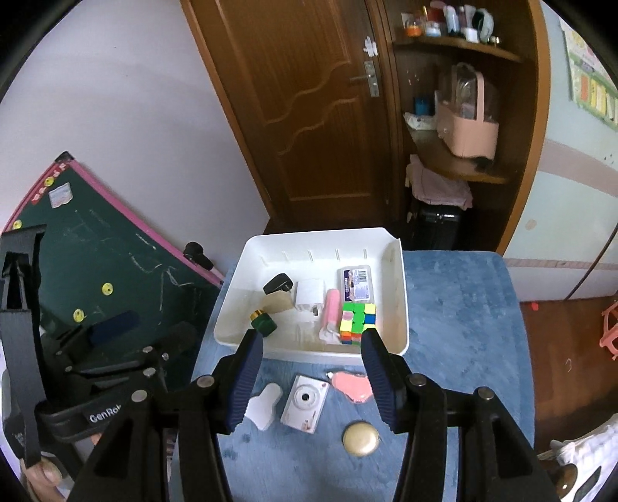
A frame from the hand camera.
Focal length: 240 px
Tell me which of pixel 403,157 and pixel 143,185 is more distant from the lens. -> pixel 403,157
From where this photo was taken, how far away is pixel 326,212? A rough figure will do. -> about 154 cm
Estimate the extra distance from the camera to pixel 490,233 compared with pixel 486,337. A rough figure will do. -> about 38 cm
